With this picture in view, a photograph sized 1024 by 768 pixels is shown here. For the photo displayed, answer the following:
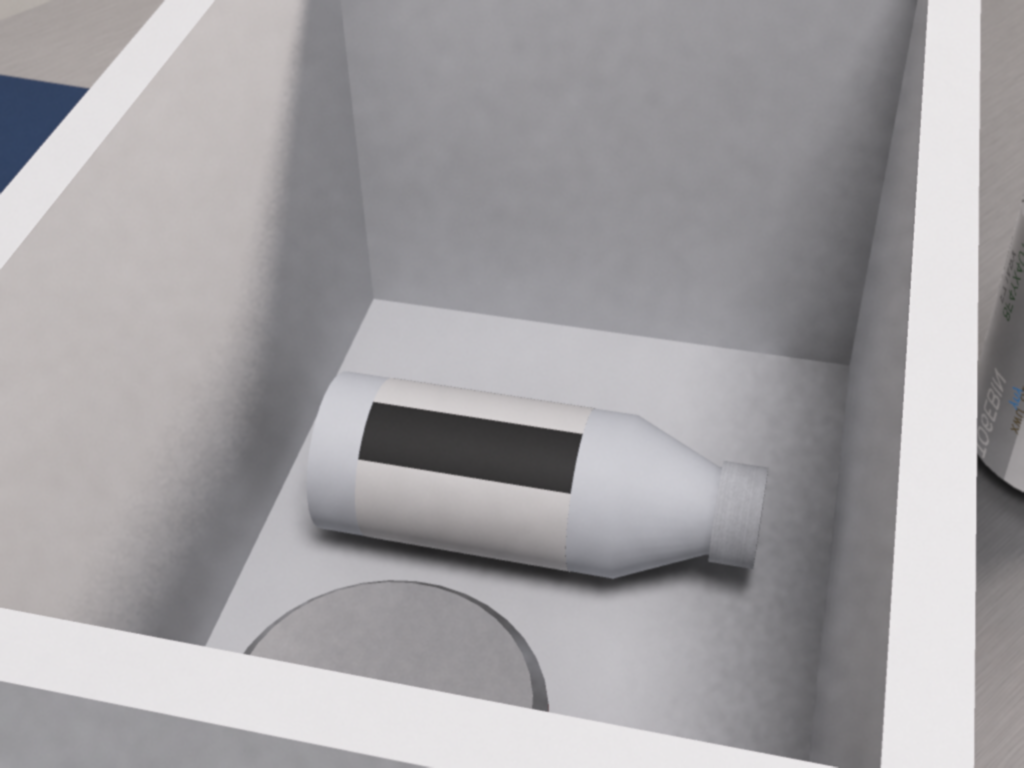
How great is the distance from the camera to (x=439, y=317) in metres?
0.532

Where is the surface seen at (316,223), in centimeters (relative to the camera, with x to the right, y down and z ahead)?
(-6.3, -5.2, 46.6)

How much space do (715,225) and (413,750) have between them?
30.8 cm

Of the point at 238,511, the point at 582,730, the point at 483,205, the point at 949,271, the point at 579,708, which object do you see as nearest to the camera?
the point at 582,730

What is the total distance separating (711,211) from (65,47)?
0.364 meters

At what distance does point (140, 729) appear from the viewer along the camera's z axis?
0.214m

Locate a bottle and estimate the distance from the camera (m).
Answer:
[523, 480], 0.412 m

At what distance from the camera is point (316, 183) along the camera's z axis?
0.460 m

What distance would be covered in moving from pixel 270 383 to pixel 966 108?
0.733 feet

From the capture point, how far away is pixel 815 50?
1.412 feet

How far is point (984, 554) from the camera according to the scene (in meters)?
0.448

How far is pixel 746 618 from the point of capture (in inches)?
16.84

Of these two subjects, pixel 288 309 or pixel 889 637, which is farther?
pixel 288 309

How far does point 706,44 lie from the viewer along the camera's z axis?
438 mm

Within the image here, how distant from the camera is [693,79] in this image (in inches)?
17.59

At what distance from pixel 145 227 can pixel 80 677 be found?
0.157 metres

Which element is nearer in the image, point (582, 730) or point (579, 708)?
point (582, 730)

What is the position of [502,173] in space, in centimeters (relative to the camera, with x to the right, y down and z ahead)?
(-0.3, -7.1, 48.8)
